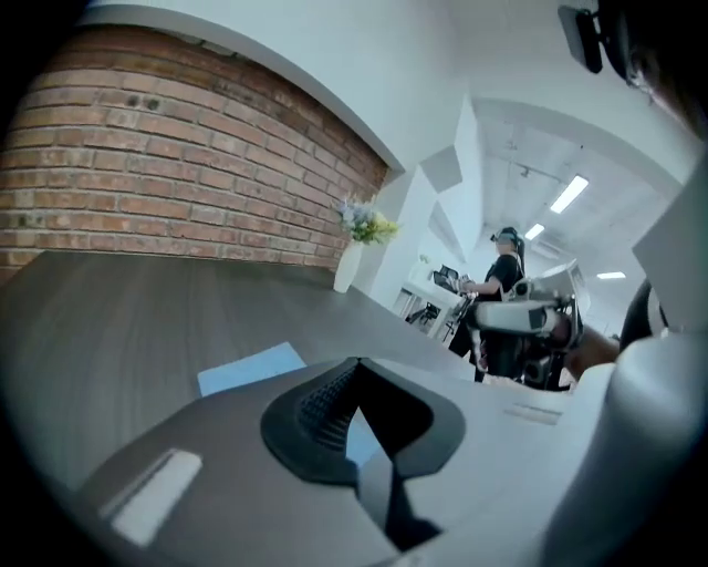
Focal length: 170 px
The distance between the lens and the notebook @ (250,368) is 0.22 metres.
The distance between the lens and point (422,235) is 1.15 metres.
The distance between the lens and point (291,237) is 0.68 metres.
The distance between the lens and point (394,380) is 0.08 metres.
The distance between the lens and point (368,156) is 0.76 metres.
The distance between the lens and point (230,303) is 0.33 metres.
